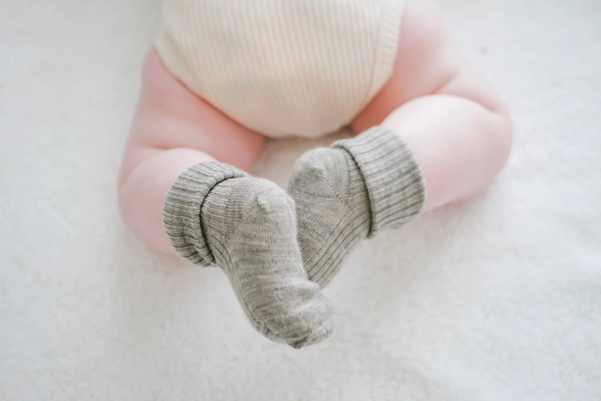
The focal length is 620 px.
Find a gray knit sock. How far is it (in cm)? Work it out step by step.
Pixel: (249, 248)
Edges: (188, 169), (321, 340)
Apparent size = √((321 - 188)² + (340 - 169)²) = 217 px
Physical size ≈ 13.0 cm
Depth = focal length × physical size / apparent size = 620 × 13.0 / 217 = 37.1 cm
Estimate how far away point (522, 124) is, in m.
0.539
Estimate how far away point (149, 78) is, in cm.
48.0
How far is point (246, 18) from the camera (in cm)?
43.8
